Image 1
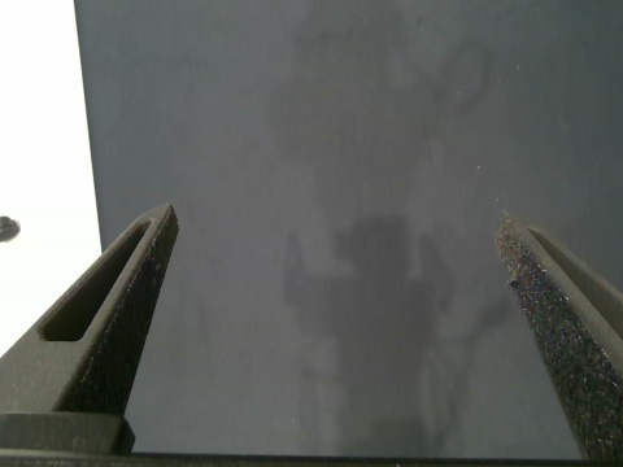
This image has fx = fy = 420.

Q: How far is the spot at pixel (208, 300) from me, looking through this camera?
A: The camera is 0.366 m from the spot at pixel (208, 300).
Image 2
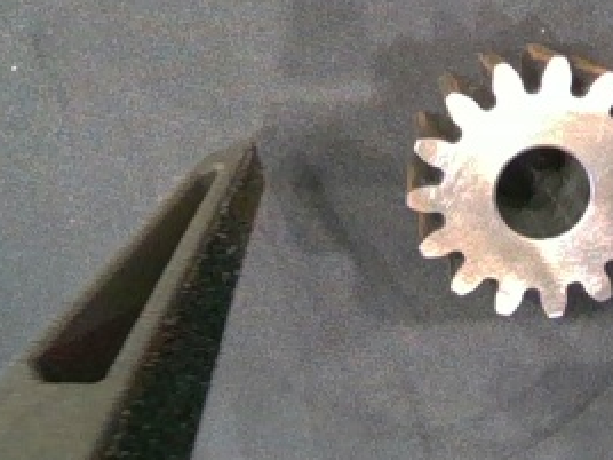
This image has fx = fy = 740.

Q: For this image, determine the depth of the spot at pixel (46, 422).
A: 0.079 m.
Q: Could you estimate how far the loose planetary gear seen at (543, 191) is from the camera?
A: The loose planetary gear seen at (543, 191) sits about 0.126 m away.
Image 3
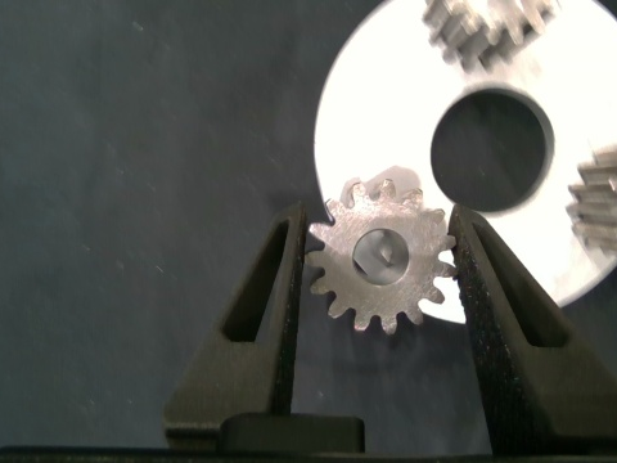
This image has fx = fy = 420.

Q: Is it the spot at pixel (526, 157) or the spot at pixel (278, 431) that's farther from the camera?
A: the spot at pixel (526, 157)
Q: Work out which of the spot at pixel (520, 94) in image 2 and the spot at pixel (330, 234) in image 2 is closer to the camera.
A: That's the spot at pixel (520, 94) in image 2.
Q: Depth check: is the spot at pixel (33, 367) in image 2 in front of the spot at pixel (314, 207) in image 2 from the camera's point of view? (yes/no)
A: yes
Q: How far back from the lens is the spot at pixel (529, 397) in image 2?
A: Somewhere near 0.152 m.
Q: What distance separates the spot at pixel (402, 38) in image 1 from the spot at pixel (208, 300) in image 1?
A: It's about 0.268 m.
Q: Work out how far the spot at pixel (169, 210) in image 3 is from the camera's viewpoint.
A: The spot at pixel (169, 210) in image 3 sits about 0.176 m away.
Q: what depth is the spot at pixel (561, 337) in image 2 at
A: 0.147 m from the camera.
